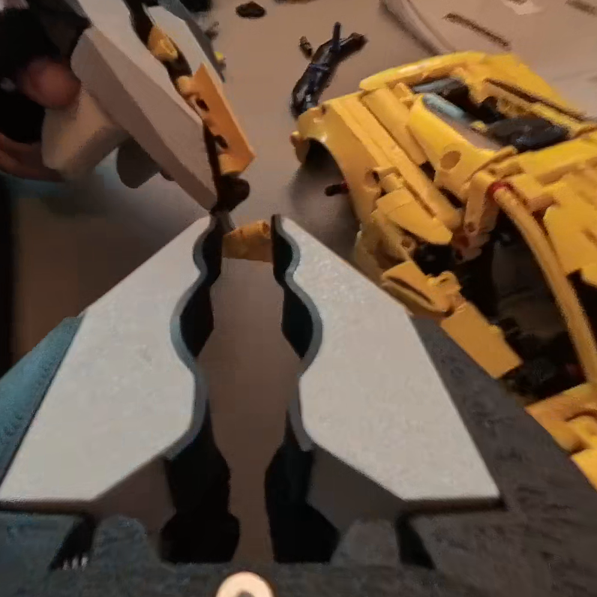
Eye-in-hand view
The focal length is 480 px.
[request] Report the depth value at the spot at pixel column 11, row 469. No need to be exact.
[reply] 6 cm
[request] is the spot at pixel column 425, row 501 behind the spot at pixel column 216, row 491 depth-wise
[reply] no
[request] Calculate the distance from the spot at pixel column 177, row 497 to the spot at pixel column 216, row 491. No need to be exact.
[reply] 11 cm
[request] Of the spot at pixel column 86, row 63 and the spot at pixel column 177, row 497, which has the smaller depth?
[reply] the spot at pixel column 177, row 497
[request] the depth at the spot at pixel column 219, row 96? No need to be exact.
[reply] 15 cm
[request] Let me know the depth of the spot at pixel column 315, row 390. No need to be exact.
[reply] 8 cm
